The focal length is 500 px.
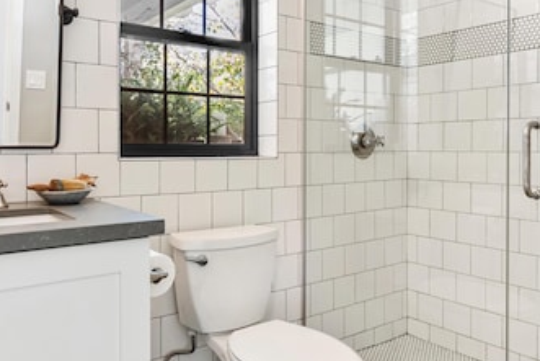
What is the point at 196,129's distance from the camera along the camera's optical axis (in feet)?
7.00

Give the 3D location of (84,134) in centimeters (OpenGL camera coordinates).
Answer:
(-63, 16, -167)

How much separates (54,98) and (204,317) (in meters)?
0.90

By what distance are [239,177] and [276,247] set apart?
33 cm

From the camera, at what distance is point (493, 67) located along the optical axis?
2309 millimetres

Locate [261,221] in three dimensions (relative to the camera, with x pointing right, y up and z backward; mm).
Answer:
(-40, -171, -2180)

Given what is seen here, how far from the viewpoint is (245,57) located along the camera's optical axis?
7.43 feet

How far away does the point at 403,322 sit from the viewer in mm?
2685

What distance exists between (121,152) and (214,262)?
0.54 metres

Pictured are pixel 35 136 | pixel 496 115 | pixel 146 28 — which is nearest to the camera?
pixel 35 136

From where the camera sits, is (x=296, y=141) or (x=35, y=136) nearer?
(x=35, y=136)

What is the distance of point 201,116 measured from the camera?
7.04 ft

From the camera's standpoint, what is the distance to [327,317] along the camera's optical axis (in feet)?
7.86

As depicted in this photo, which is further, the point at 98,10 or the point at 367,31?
the point at 367,31

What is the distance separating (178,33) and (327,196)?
3.25 ft

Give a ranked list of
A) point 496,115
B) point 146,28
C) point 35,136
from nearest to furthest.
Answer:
point 35,136 < point 146,28 < point 496,115

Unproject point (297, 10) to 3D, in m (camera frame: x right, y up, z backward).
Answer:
(0.12, 0.77, -2.26)

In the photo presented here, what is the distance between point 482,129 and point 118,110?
1.62 m

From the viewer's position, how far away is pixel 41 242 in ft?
3.48

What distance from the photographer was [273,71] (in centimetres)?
221

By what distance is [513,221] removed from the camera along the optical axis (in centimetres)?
227

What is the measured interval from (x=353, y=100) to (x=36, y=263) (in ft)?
5.55

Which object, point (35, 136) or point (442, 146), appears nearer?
point (35, 136)
